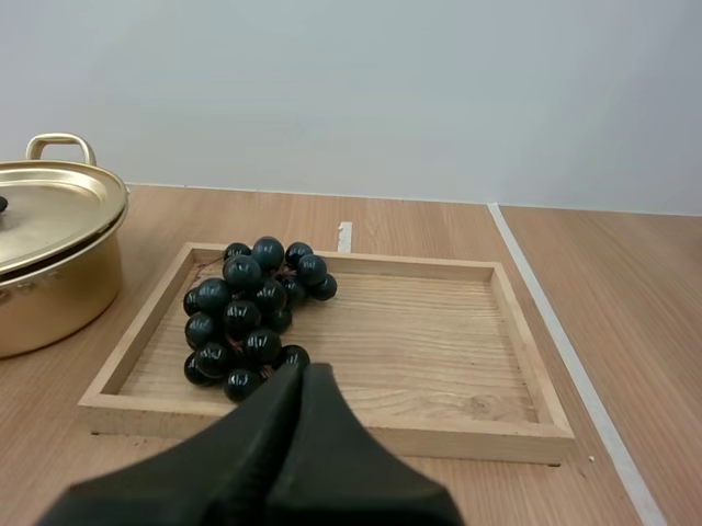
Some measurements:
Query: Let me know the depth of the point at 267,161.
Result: That's 46.4 cm.
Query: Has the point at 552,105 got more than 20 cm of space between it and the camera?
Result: Yes
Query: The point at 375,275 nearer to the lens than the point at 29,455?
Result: No
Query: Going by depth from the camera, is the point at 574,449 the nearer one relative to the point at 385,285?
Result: Yes
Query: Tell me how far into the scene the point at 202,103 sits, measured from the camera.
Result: That's 42.9 cm.
